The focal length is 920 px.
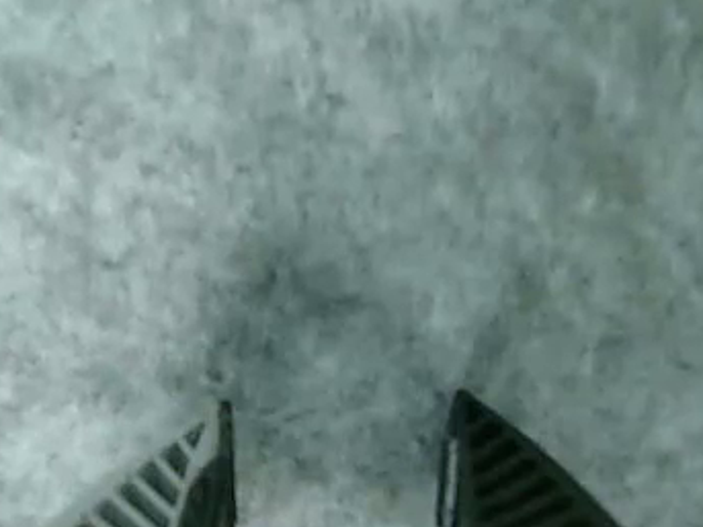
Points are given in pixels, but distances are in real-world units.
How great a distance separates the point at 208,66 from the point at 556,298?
5.0 cm

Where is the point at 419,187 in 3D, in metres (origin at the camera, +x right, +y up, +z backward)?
(0.008, 0.009, -0.112)

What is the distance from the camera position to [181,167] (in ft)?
0.358

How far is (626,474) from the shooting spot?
0.120 meters

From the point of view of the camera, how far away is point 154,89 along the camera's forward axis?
0.107 metres

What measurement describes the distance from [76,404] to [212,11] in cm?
5.1

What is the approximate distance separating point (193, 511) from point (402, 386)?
0.104 ft

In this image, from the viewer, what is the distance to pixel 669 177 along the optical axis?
0.371ft

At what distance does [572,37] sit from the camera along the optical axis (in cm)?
11.0

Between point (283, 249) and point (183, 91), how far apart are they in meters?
0.022

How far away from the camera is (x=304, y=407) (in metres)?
0.117

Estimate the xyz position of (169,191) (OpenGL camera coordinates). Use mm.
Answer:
(-22, 8, -110)

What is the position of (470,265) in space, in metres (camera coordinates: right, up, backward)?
(0.015, 0.000, -0.114)

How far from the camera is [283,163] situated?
0.360 ft

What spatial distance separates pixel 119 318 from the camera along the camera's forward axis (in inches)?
4.46

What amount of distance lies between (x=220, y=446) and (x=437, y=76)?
50mm

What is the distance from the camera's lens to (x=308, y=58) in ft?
0.354

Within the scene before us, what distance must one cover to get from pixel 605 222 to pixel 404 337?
0.092ft
